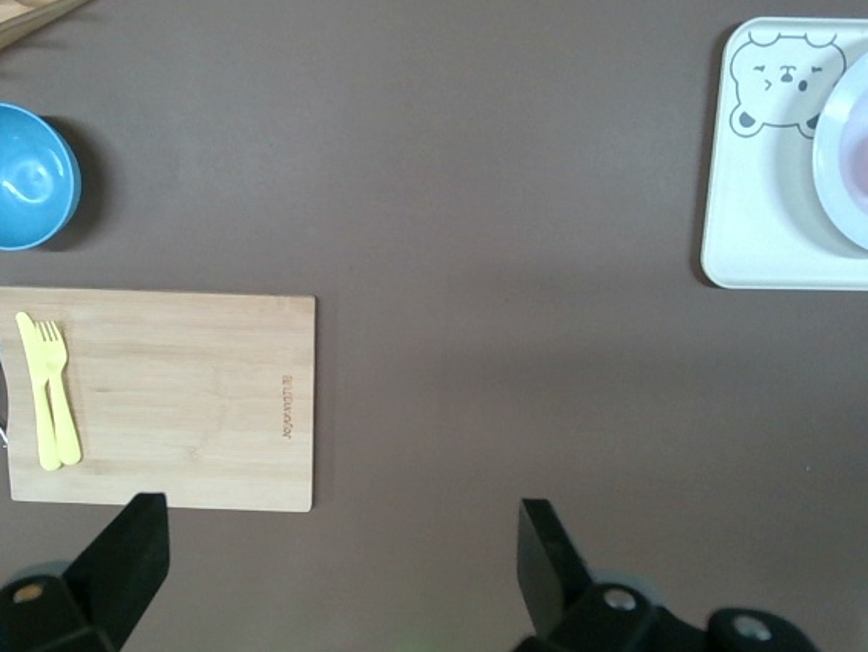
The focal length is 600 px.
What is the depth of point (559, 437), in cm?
65.4
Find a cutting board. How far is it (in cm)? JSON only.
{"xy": [189, 385], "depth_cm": 62.4}
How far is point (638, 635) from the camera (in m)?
0.10
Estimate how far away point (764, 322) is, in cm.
63.6
